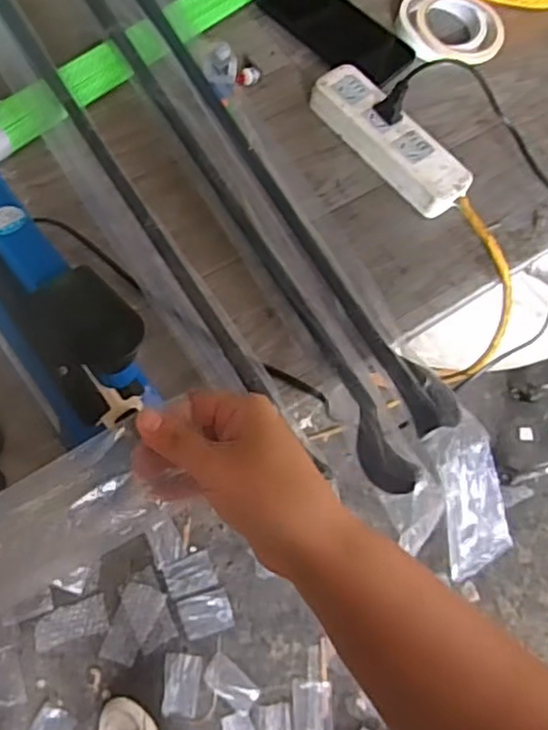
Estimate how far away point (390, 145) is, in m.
0.615
